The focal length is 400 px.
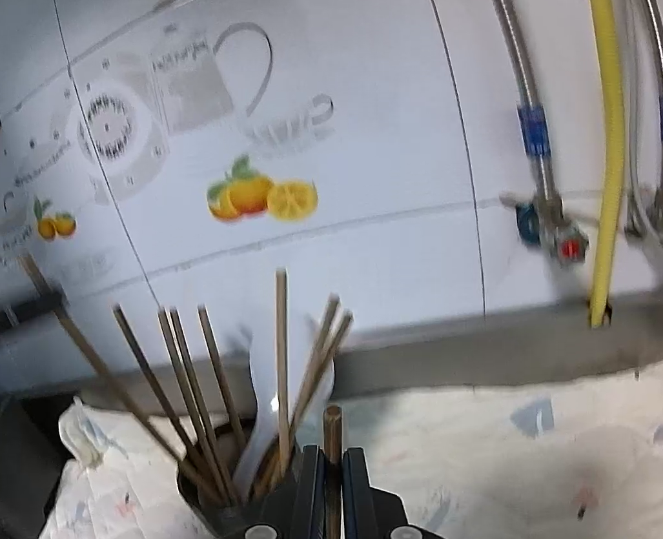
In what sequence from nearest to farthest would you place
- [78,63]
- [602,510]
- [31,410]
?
[602,510]
[78,63]
[31,410]

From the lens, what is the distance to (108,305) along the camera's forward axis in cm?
40.9

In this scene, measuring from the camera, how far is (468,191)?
32.6 cm

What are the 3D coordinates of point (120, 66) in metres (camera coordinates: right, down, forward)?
(-0.192, -0.203, 0.301)

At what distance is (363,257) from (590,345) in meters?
0.25

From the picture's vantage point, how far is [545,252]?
33.8cm

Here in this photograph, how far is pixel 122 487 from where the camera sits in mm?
395

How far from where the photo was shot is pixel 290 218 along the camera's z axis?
0.35m

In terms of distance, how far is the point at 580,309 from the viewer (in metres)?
0.34

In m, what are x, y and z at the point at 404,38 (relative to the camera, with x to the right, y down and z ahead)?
(0.057, -0.192, 0.280)

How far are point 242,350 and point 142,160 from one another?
227 mm

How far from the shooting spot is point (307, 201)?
346 mm

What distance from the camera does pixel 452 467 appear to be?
1.087 feet

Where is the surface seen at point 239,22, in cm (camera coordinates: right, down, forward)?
(-7.4, -21.4, 28.4)

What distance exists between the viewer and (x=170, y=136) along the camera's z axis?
329 millimetres

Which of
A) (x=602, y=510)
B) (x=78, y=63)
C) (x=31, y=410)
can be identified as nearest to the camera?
(x=602, y=510)

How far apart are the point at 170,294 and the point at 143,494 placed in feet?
0.81

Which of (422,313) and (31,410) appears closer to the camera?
(422,313)

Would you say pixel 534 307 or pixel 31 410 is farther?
pixel 31 410

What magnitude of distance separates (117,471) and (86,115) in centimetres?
43.8

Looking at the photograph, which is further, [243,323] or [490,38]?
[243,323]

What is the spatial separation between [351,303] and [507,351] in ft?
0.53

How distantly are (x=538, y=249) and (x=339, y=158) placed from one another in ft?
0.65
